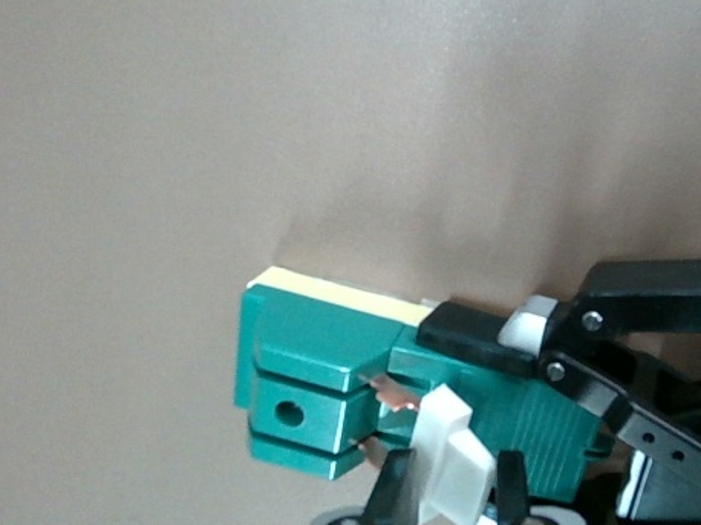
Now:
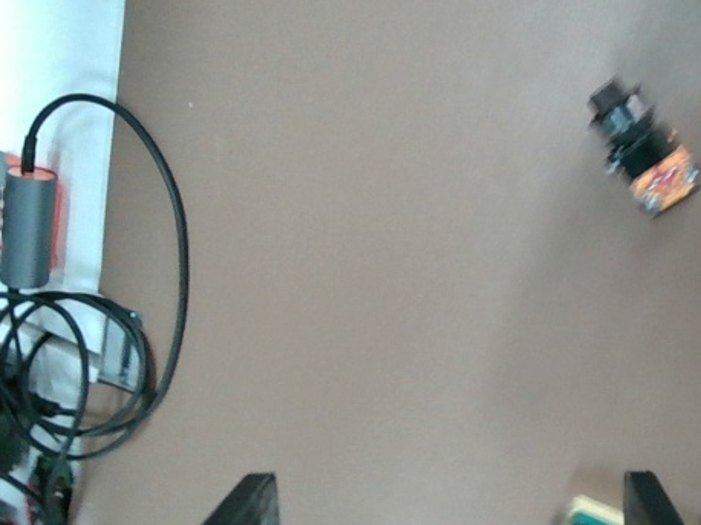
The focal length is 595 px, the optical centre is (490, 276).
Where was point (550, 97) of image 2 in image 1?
out of view
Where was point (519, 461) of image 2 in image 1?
[142, 211]
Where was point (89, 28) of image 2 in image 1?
out of view
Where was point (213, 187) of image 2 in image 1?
out of view
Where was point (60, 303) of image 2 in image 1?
out of view
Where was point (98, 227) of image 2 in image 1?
out of view
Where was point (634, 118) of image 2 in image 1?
out of view
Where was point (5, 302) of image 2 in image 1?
out of view
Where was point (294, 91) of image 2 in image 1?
out of view
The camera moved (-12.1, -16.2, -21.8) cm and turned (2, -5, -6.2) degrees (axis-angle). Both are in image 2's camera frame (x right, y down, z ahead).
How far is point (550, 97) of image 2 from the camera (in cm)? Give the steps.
In image 1: out of view, so can't triangulate
Estimated depth ≈ 36.0 cm
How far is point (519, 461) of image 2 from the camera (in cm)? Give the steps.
In image 1: (142, 211)
Lens distortion: small
Corrected for the turn = (142, 211) rotated by (-2, 5, 6.2) degrees = (217, 202)
Disparity in x = 217 − 519 = -302 px
Pixels from centre = 217 − 490 = -273 px
Depth = (focal length × move right − pixels from centre × move ahead) / disparity = (595 × (-12.1) − (-273) × (-21.8)) / (-302) = (-7199.5 − 5951.4) / (-302) = -13150.9 / (-302) = 43.5 cm
